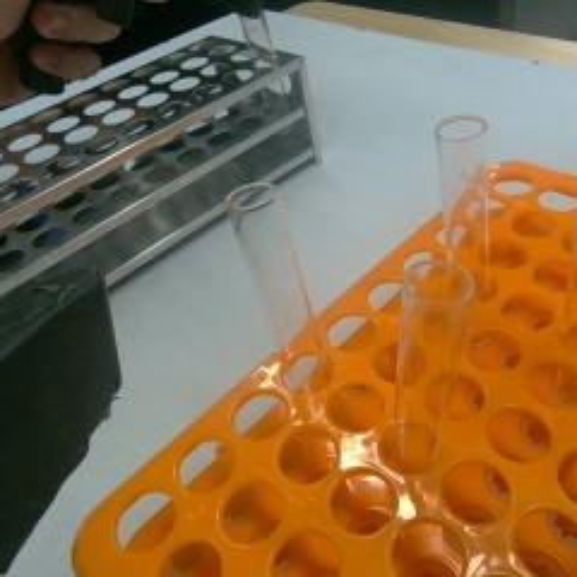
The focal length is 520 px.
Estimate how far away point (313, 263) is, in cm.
29.4
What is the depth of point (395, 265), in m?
0.213
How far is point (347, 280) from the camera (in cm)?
28.1
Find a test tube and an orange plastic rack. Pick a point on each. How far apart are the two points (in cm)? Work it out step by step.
Test tube: pixel (417, 429), depth ≈ 13.9 cm
Orange plastic rack: pixel (268, 496), depth ≈ 15.4 cm
Offset in the image plane ≈ 4.8 cm
Depth offset = 15.4 − 13.9 = 1.5 cm
Total distance = √(offset in the image plane² + depth offset²) = √(4.8² + 1.5²) = 5.0 cm
